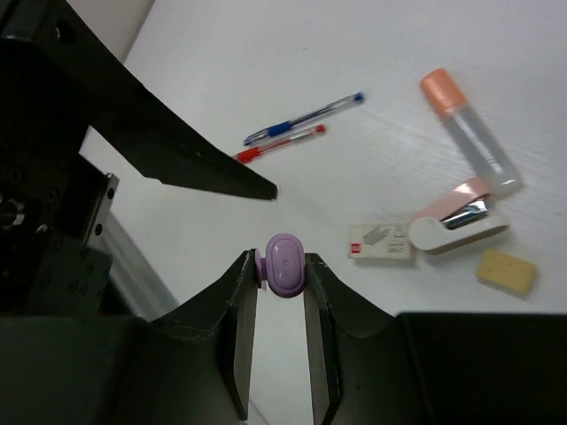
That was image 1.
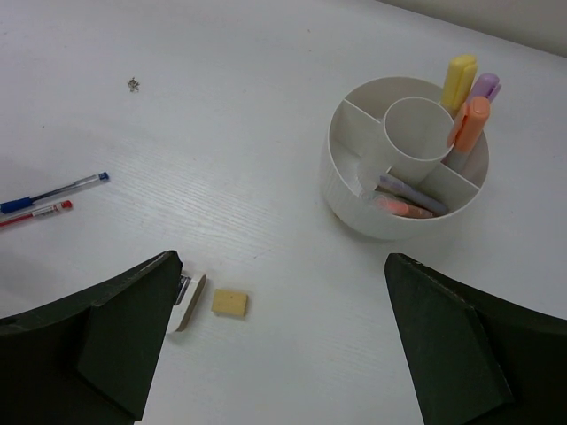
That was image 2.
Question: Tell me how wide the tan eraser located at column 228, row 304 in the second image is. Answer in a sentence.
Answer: Side to side, the width of the tan eraser located at column 228, row 304 in the second image is about 1.3 in.

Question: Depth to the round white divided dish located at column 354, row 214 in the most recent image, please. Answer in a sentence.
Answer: The scene depth at the round white divided dish located at column 354, row 214 in the most recent image is 12.4 in.

